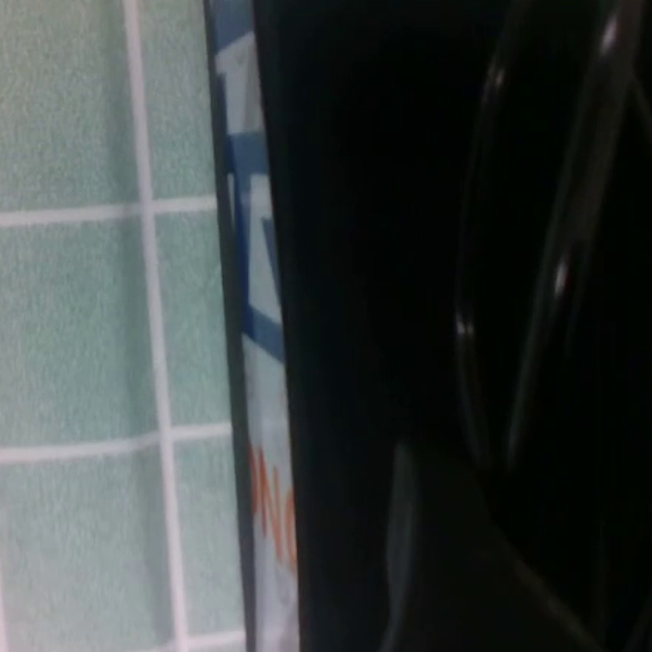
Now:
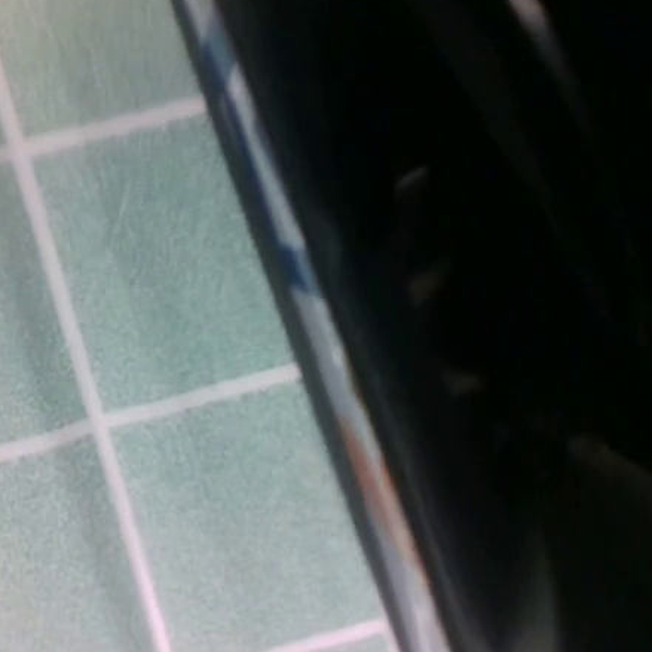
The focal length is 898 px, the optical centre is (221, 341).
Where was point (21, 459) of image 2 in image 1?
[104, 457]
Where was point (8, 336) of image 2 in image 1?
[113, 357]
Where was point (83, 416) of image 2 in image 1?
[155, 428]
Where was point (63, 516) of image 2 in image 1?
[128, 506]
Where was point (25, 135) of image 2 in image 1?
[161, 201]
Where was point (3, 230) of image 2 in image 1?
[127, 273]
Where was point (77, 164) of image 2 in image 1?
[196, 231]
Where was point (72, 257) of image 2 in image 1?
[176, 304]
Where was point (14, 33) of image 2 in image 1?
[168, 119]
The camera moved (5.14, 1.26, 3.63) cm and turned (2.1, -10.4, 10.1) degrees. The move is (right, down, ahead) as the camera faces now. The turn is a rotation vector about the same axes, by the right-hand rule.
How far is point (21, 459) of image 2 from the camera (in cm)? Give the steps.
In image 1: (104, 457)
Lens distortion: small
With the camera's turn undone = (104, 457) rotated by (-2.1, 10.4, -10.1) degrees = (292, 494)
Parallax in x = 292 - 21 = 271 px
Pixels from centre = 292 - 221 = 71 px
Depth = (focal length * move right - pixels from centre * move ahead) / parallax = (898 * 5.14 - 71 * 3.63) / 271 = (4615.72 - 257.73) / 271 = 4357.99 / 271 = 16.1 cm
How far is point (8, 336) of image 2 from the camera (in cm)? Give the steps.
In image 1: (113, 357)
Lens distortion: small
With the camera's turn undone = (113, 357) rotated by (-2.1, 10.4, -10.1) degrees = (283, 394)
Parallax in x = 283 - 8 = 275 px
Pixels from centre = 283 - 221 = 62 px
Depth = (focal length * move right - pixels from centre * move ahead) / parallax = (898 * 5.14 - 62 * 3.63) / 275 = (4615.72 - 225.06) / 275 = 4390.66 / 275 = 16.0 cm
